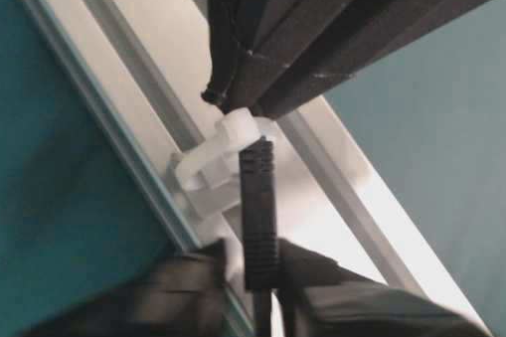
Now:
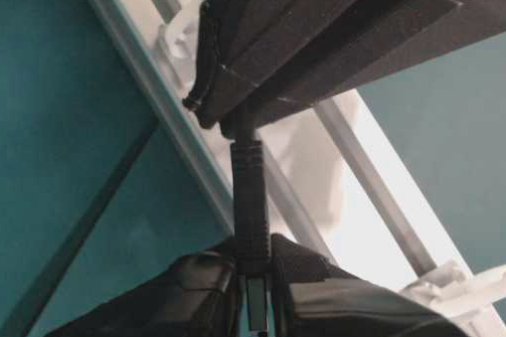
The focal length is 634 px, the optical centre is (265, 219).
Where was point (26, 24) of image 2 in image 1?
[20, 136]
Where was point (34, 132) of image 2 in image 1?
[31, 266]
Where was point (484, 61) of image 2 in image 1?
out of view
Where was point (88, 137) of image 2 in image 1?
[94, 267]
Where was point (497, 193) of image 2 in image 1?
out of view
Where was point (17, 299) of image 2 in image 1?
out of view
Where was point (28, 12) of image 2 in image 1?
[22, 122]
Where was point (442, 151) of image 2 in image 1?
out of view
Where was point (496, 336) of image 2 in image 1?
out of view
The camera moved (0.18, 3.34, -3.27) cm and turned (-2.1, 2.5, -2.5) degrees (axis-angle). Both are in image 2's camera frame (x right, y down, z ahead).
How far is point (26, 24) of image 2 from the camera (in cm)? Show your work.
Same point in image 1: (20, 136)
Lens distortion: small
Corrected for the turn = (20, 136) rotated by (2.1, -2.5, 2.5) degrees = (-9, 99)
Parallax in y = 99 − 24 = 75 px
Pixels from centre = 99 − 219 = -120 px
Depth = (focal length × move down − pixels from centre × move ahead) / parallax = (634 × 3.34 − (-120) × (-3.27)) / 75 = (2117.56 − 392.4) / 75 = 1725.16 / 75 = 23.0 cm
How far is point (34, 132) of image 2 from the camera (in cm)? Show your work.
Same point in image 1: (31, 266)
Lens distortion: small
Corrected for the turn = (31, 266) rotated by (2.1, -2.5, 2.5) degrees = (-2, 232)
Parallax in y = 232 − 132 = 100 px
Pixels from centre = 232 − 219 = 13 px
Depth = (focal length × move down − pixels from centre × move ahead) / parallax = (634 × 3.34 − 13 × (-3.27)) / 100 = (2117.56 − (-42.51)) / 100 = 2160.07 / 100 = 21.6 cm
